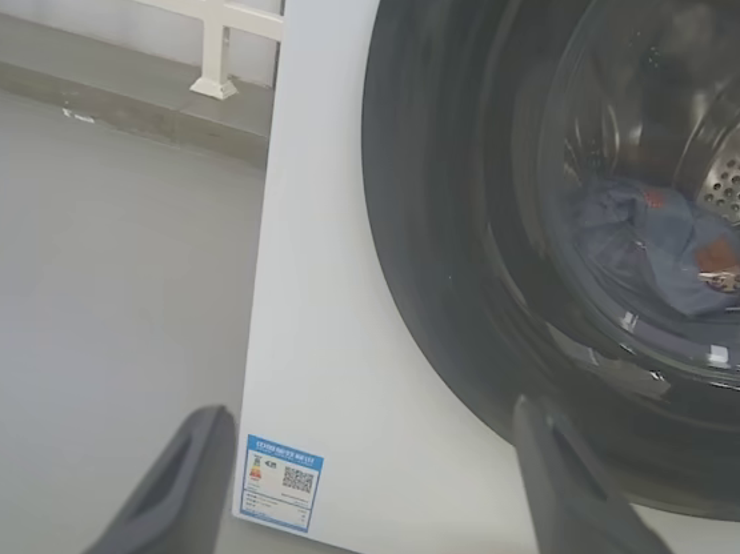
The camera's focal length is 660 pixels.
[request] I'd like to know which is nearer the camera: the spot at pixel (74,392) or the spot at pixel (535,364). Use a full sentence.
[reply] Out of the spot at pixel (74,392) and the spot at pixel (535,364), closest to the camera is the spot at pixel (535,364).
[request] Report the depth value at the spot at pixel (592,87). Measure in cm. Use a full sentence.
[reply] The distance between the lens and the spot at pixel (592,87) is 37.0 centimeters.
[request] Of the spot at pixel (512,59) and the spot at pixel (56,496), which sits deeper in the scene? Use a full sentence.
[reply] Depth comparison of the spot at pixel (512,59) and the spot at pixel (56,496): the farther is the spot at pixel (56,496).
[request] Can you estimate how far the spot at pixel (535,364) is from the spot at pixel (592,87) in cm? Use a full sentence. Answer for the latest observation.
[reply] The vector from the spot at pixel (592,87) to the spot at pixel (535,364) has a length of 16.7 centimeters.
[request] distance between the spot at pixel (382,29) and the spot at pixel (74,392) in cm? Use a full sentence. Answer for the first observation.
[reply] From the spot at pixel (382,29) to the spot at pixel (74,392) it is 54.8 centimeters.
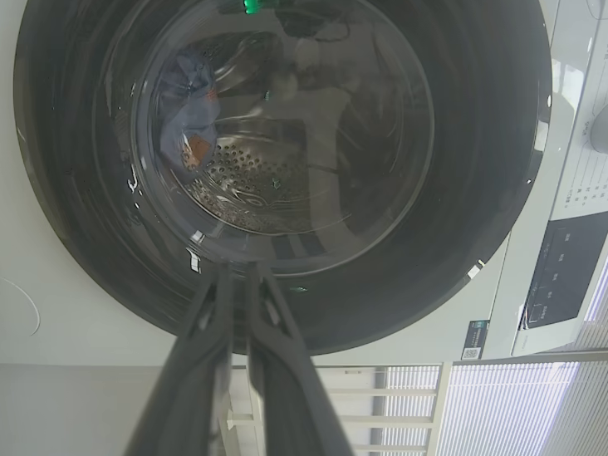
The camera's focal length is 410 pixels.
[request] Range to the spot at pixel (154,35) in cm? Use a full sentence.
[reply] In this image, the depth of the spot at pixel (154,35) is roughly 31.8 centimeters.
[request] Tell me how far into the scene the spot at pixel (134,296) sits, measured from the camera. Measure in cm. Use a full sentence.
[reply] Seen from the camera, the spot at pixel (134,296) lies at a depth of 39.3 centimeters.
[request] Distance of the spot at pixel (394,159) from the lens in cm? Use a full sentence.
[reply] Along the camera's viewing axis, the spot at pixel (394,159) is 40.2 centimeters out.
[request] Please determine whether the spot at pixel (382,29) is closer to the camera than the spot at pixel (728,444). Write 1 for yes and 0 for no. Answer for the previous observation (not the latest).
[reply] 1
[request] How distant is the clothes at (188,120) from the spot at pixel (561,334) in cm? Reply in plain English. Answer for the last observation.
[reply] Straight-line distance, the spot at pixel (561,334) to the clothes at (188,120): 49.7 centimeters.
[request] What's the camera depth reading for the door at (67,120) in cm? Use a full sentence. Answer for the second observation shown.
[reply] The range from the camera to the door at (67,120) is 31.6 centimeters.
